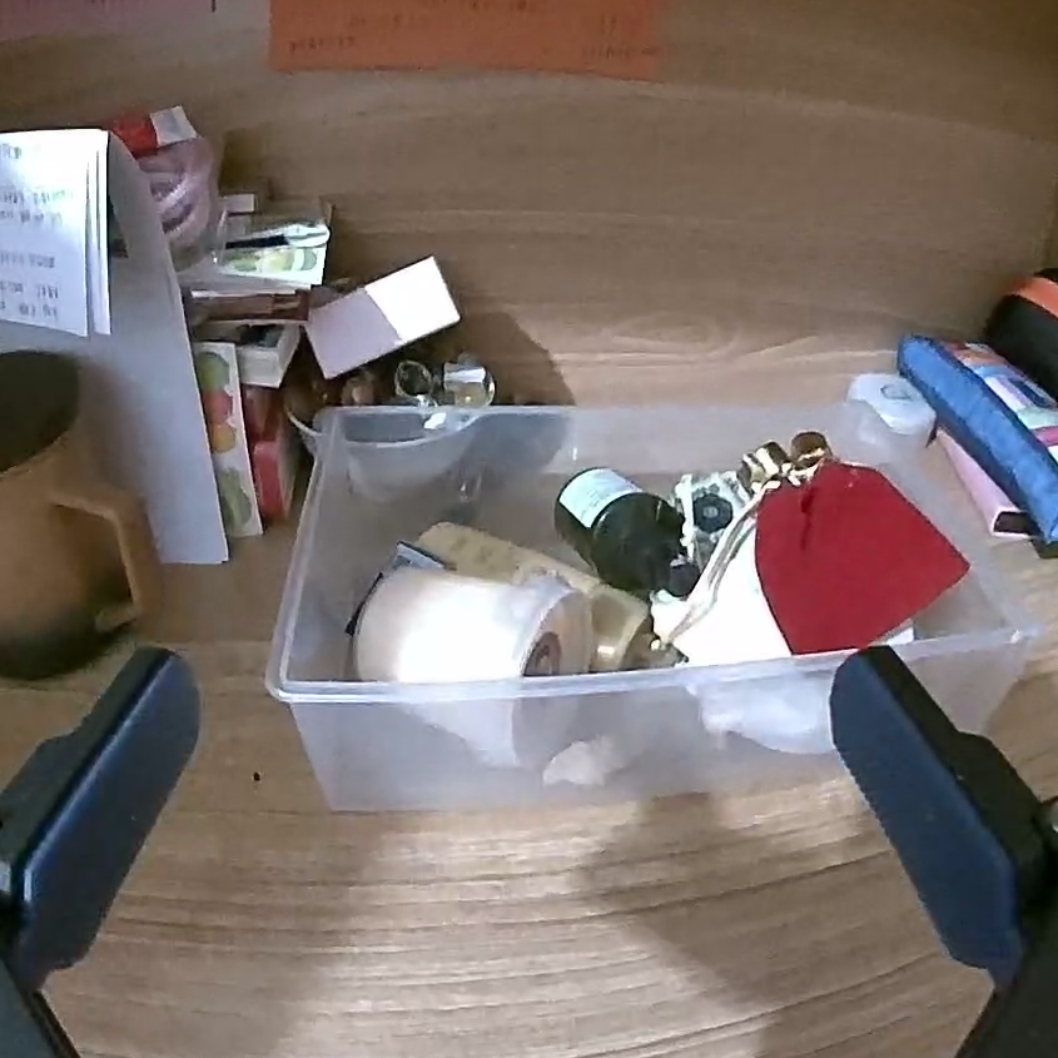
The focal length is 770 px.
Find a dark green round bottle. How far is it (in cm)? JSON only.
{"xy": [622, 517], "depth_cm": 29.9}
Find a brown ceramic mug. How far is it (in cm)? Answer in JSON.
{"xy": [16, 505], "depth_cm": 23.2}
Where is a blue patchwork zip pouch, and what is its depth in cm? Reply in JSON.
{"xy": [1036, 441], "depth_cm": 35.8}
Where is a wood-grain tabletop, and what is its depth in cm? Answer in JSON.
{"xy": [518, 978], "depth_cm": 19.1}
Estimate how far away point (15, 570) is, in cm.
24.2
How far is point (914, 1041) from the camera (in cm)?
16.0
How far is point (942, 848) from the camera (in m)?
0.069
